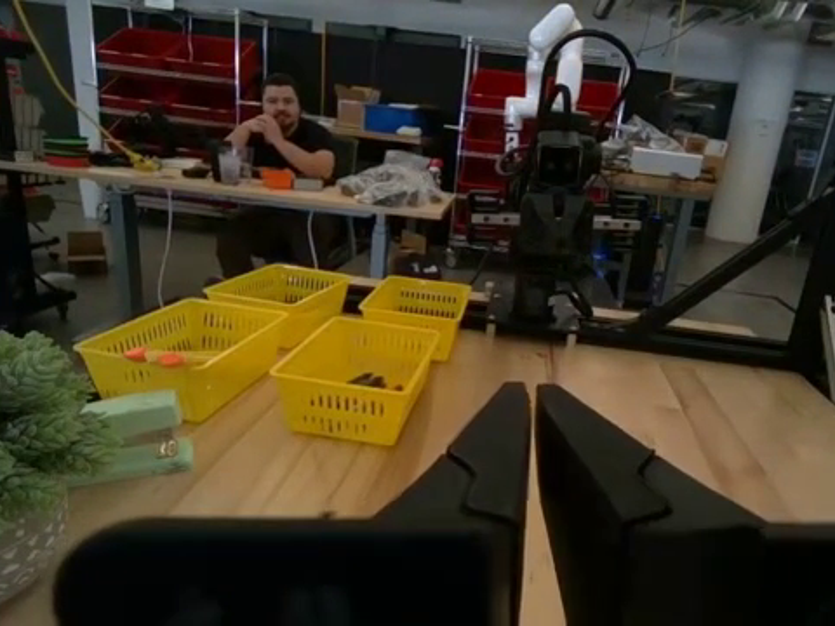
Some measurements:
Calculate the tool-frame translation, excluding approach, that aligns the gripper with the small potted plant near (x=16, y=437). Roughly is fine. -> It's 23 cm to the left and 8 cm down.
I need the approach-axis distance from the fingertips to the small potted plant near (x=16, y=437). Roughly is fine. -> That'd be 12 cm.
